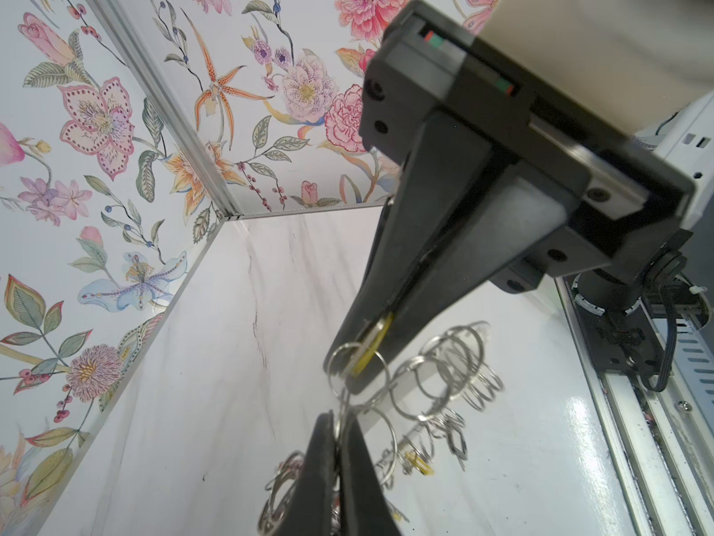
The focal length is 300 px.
Find the real distance, not the image one, between the surface at <498, 36> and the surface at <556, 85>. In centimetres, please. Round it. Answer: Straight line: 2 centimeters.
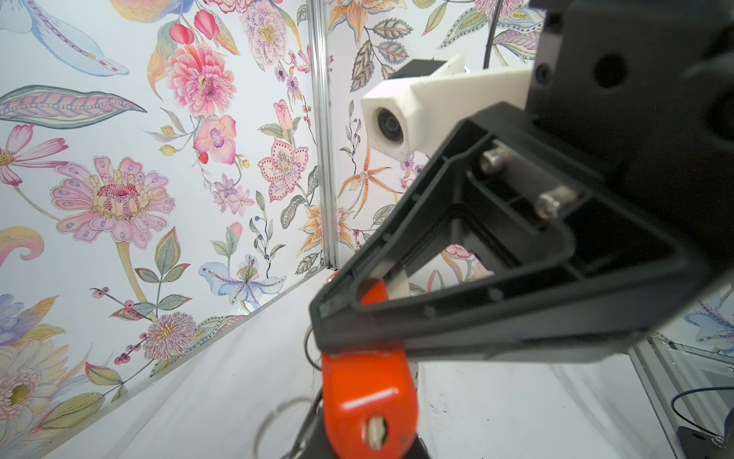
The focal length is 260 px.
Find the real distance, not the image one, between the surface at <493, 202> and the surface at <446, 52>. In centimetres, please. Round it. Answer: Straight line: 63 centimeters.
